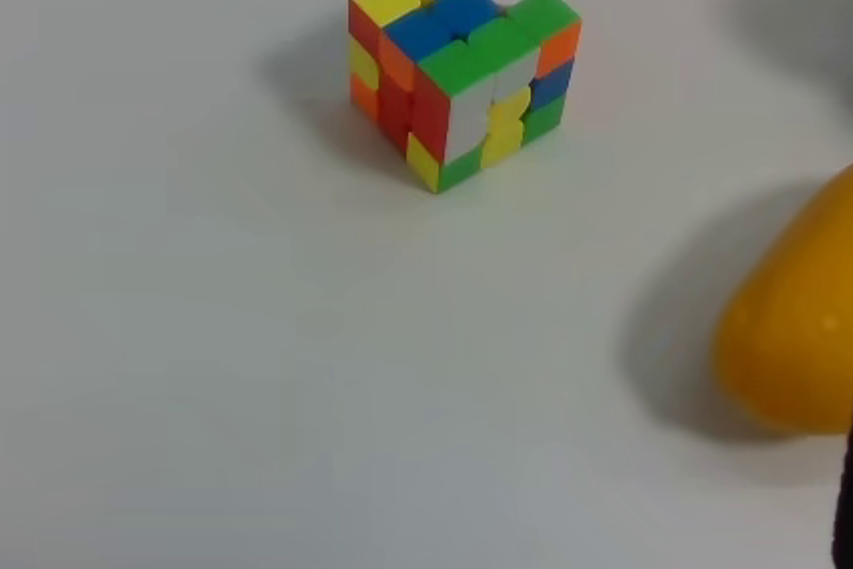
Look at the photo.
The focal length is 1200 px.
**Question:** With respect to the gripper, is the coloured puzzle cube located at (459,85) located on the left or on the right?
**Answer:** Right.

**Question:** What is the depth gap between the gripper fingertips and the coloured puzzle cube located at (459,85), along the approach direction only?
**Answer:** Approx. 19.3 centimetres.

